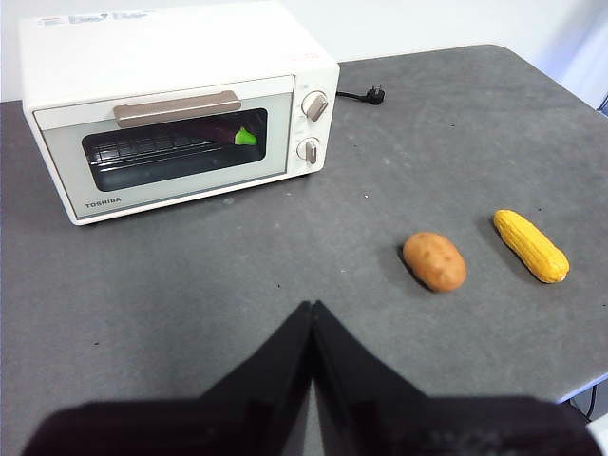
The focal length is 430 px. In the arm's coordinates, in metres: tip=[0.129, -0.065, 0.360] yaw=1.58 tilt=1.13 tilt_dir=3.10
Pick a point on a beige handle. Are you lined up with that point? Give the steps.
Beige handle: at (224, 102)
Where the gripper would land if it went straight down: below the image
Gap right in the image: about -0.084 m
Gap up in the image: about 0.380 m
Image right, in the arm's axes = (cos(yaw), sin(yaw)) = (cos(1.58), sin(1.58)) = (-0.009, 1.000)
Image up, in the arm's axes = (-sin(yaw), cos(yaw)) = (-1.000, -0.009)
Move = gap right * image right + gap up * image up = -0.084 * (-0.009, 1.000) + 0.380 * (-1.000, -0.009) = (-0.379, -0.087) m
Target = tip + move = (0.129, -0.065) + (-0.379, -0.087) = (-0.250, -0.152) m
Length of the move = sqrt((-0.379)^2 + (-0.087)^2) = 0.389 m
Lined up (within 0.02 m)? 0.389 >= 0.02, so no
